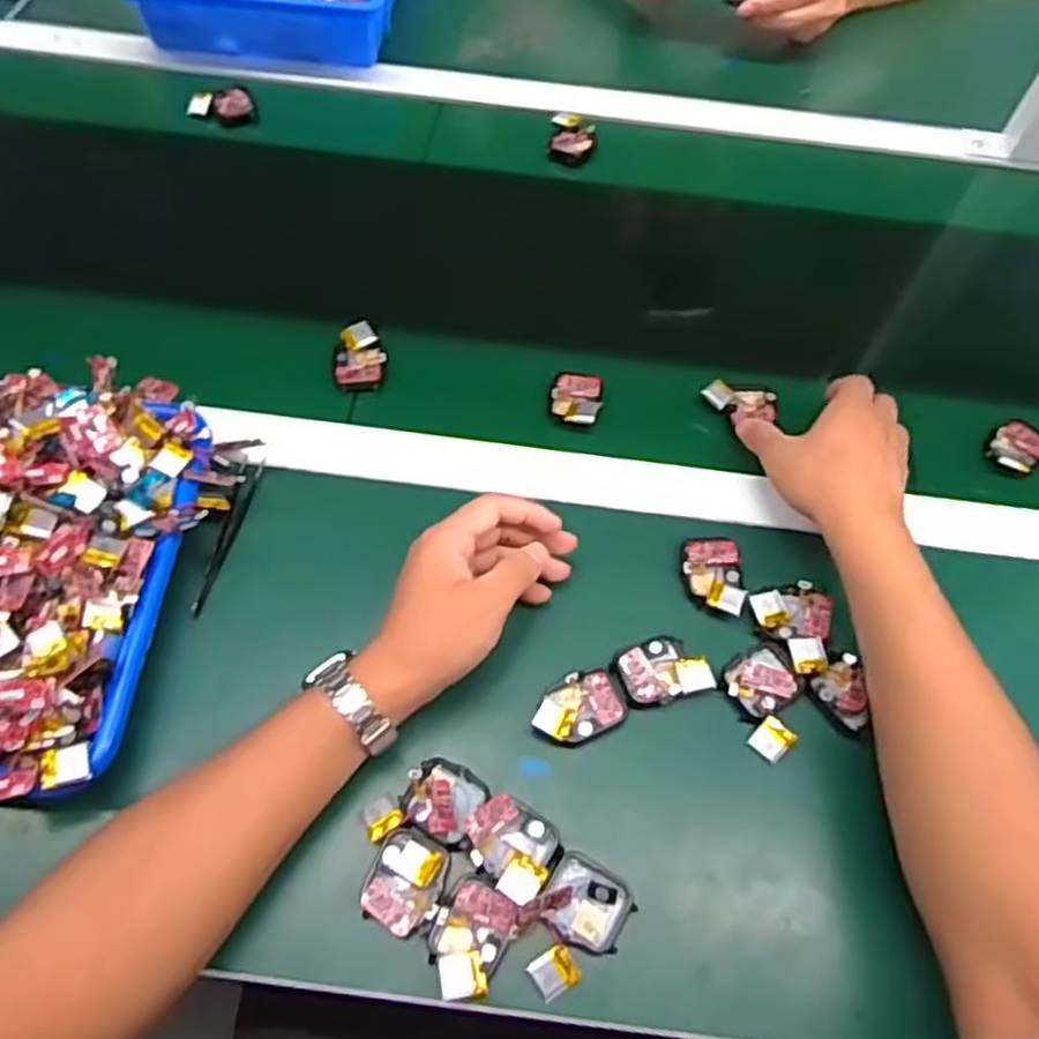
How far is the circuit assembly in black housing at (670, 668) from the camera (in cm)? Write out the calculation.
Edges: (623, 688), (708, 663)
True size: about 5.4 cm
Size in the image = sqrt((708 - 623)^2 + (688 - 663)^2) = 89 px
Focal length: about 800 px
Depth = focal length * true size / size in the image = 800 * 5.4 / 89 = 48.5 cm
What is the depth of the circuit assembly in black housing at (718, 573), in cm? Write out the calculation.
Edges: (716, 538), (716, 612)
True size: about 4.7 cm
Size in the image = 612 - 538 = 74 px
Depth = focal length * true size / size in the image = 800 * 4.7 / 74 = 50.8 cm
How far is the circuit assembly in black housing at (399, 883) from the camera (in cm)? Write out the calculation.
Edges: (427, 836), (384, 928)
True size: about 5.4 cm
Size in the image = sqrt((427 - 384)^2 + (928 - 836)^2) = 102 px
Depth = focal length * true size / size in the image = 800 * 5.4 / 102 = 42.4 cm
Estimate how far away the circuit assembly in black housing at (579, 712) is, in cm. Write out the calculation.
Edges: (532, 730), (620, 688)
True size: about 5.7 cm
Size in the image = sqrt((620 - 532)^2 + (730 - 688)^2) = 98 px
Depth = focal length * true size / size in the image = 800 * 5.7 / 98 = 46.5 cm
